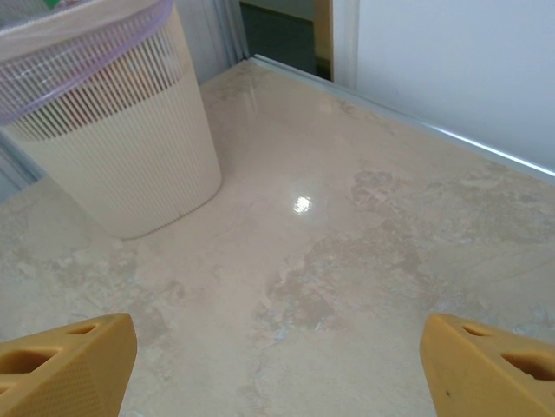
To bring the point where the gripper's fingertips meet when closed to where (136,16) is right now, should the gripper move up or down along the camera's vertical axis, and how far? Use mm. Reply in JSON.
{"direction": "up", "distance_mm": 213}

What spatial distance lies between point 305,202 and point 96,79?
305 millimetres

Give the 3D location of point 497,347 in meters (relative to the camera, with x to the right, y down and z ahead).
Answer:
(0.047, 0.030, 0.071)

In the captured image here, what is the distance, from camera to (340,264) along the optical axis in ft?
1.42

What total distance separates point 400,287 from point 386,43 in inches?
18.66

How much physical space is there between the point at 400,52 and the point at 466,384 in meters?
0.67

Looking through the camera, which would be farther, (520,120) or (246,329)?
(520,120)

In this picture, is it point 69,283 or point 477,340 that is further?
point 69,283

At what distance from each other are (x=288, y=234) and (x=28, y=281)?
380 millimetres

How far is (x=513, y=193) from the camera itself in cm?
46.4

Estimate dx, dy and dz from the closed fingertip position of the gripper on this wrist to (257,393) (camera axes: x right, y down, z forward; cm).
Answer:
(-2.0, 15.8, 25.6)

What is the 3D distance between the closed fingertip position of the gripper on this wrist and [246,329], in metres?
0.32

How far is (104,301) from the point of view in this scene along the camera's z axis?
0.45m

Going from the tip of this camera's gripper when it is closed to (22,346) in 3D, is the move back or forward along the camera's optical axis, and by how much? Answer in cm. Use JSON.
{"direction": "back", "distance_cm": 2.1}

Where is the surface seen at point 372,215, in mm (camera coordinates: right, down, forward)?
(134, 13, 474)

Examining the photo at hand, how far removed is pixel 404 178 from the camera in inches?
20.05

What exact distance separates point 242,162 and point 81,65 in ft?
0.99

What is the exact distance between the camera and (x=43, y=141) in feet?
1.16

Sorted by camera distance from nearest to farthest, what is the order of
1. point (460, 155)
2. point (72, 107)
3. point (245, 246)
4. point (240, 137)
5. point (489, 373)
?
point (489, 373) < point (72, 107) < point (245, 246) < point (460, 155) < point (240, 137)

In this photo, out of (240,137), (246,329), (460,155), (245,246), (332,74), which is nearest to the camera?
(246,329)

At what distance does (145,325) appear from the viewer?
41.7cm

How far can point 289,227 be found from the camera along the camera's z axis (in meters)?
0.48

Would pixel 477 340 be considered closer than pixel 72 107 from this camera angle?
Yes

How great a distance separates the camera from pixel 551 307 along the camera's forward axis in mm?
362

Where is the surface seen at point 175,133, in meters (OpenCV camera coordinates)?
(-0.125, -0.091, 0.427)

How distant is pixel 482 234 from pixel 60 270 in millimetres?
581

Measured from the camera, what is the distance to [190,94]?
1.370ft
